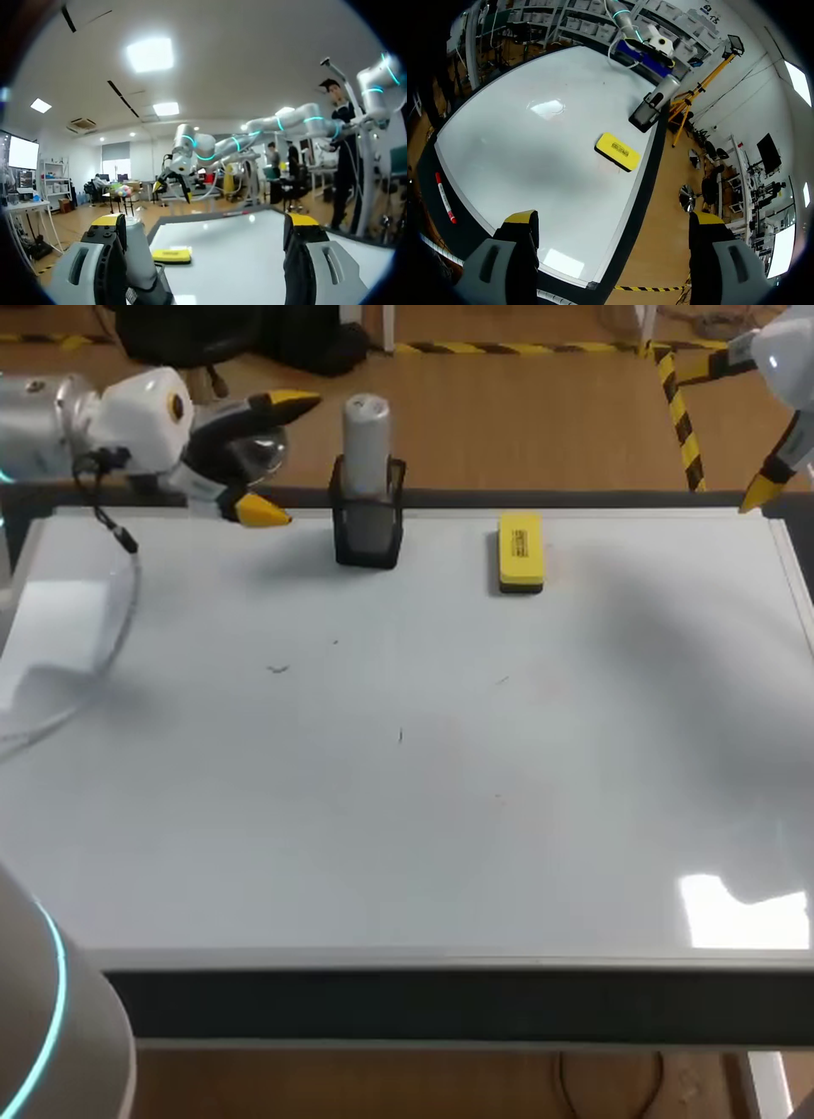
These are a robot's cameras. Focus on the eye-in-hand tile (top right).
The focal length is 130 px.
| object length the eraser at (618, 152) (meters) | 0.11 |
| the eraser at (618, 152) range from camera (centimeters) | 32 |
